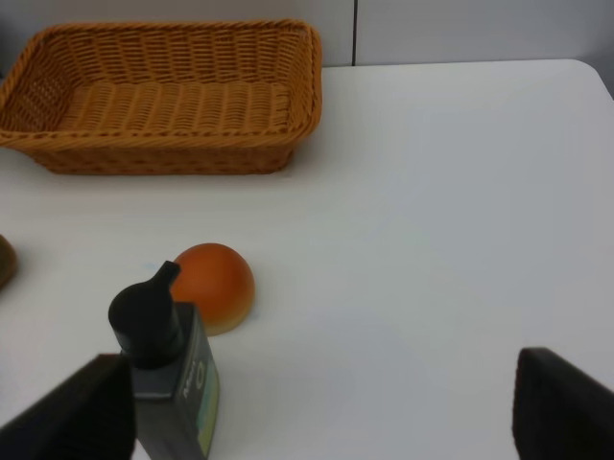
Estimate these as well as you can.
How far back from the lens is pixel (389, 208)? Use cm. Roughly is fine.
52

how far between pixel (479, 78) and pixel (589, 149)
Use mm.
149

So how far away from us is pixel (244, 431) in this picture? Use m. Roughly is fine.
0.38

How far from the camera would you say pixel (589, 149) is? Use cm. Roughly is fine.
57

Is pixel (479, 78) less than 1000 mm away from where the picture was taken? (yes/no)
yes

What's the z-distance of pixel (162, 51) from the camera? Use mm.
631

